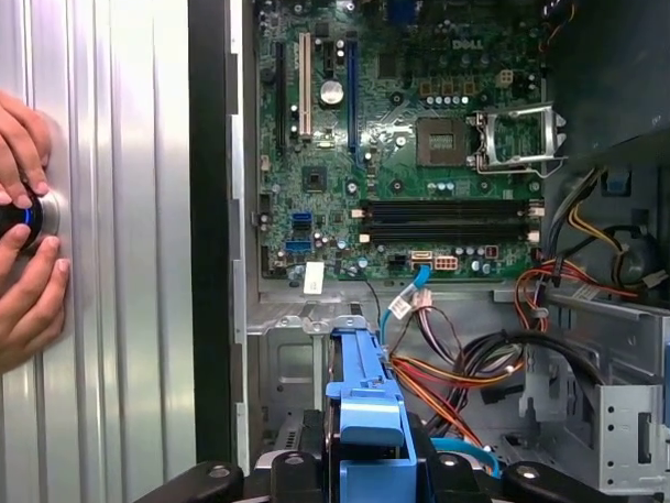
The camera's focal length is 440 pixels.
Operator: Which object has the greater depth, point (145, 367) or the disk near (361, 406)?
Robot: point (145, 367)
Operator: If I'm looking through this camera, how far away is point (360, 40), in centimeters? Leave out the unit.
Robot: 37.6
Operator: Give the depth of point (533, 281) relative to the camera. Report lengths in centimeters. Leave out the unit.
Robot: 37.0
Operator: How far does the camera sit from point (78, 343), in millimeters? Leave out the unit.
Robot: 403
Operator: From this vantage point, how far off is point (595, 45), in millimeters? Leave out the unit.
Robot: 305
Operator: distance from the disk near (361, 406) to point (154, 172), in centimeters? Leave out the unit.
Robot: 34.9
